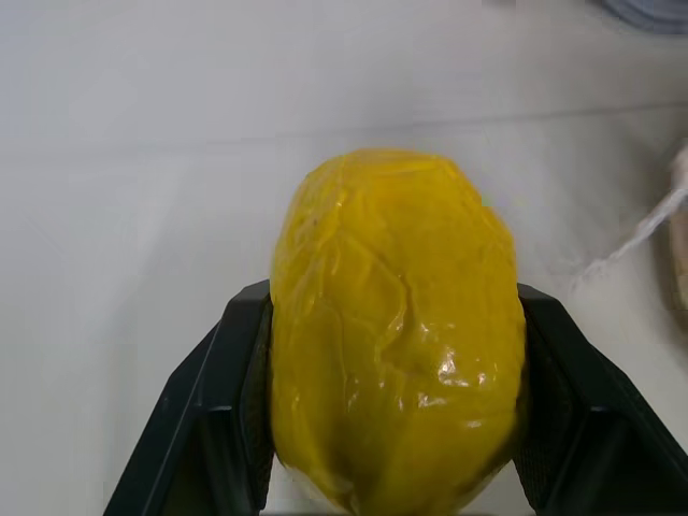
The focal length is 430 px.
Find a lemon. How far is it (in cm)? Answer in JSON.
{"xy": [398, 402], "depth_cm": 5.7}
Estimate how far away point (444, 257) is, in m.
0.07
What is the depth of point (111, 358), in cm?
13.0
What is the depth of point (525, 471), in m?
0.07
